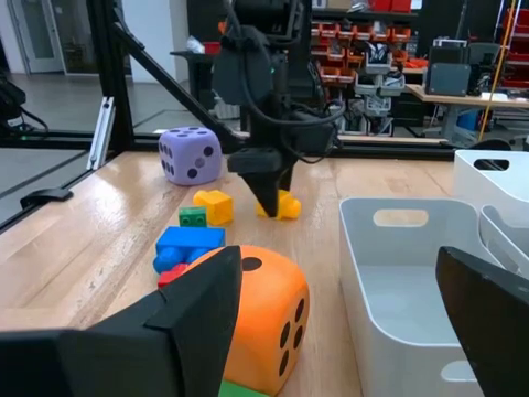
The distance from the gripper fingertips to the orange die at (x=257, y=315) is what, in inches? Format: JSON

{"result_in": 4.8}

